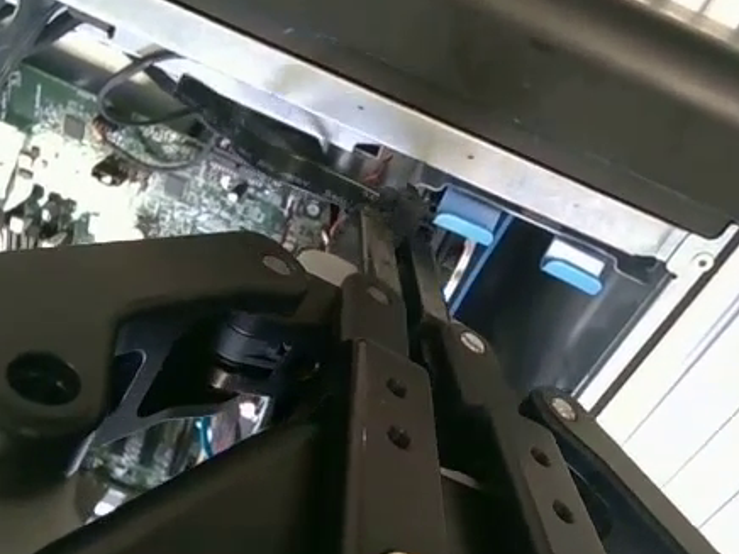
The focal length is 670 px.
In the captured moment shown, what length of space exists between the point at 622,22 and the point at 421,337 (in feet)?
0.264

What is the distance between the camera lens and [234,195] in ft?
1.128

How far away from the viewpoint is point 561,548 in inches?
3.05

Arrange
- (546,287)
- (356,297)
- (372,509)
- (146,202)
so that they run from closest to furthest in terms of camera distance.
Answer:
(372,509) → (356,297) → (546,287) → (146,202)

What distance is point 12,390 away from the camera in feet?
0.219

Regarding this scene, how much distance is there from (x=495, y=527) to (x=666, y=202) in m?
0.099

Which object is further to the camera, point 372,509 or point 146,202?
point 146,202

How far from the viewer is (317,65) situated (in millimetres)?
155

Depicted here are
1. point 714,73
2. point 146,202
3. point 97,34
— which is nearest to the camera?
point 714,73

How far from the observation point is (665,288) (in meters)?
0.168

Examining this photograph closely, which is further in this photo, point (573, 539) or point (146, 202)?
point (146, 202)

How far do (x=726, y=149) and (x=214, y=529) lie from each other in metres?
0.134

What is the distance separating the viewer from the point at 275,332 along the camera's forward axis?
0.111m

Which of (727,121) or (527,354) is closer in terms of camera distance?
(727,121)

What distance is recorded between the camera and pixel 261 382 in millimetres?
111

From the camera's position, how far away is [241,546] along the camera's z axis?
2.71 inches

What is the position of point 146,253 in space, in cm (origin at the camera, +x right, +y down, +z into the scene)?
(-3.2, -0.3, 9.7)

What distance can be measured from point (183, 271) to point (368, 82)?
3.01 inches

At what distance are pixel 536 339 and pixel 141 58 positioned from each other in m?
0.176

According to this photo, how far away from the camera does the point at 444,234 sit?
192 millimetres

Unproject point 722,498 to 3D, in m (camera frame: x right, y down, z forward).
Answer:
(0.220, 0.138, 0.416)

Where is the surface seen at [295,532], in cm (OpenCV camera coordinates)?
(-0.8, 2.8, 7.4)

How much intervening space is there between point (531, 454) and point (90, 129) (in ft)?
1.039
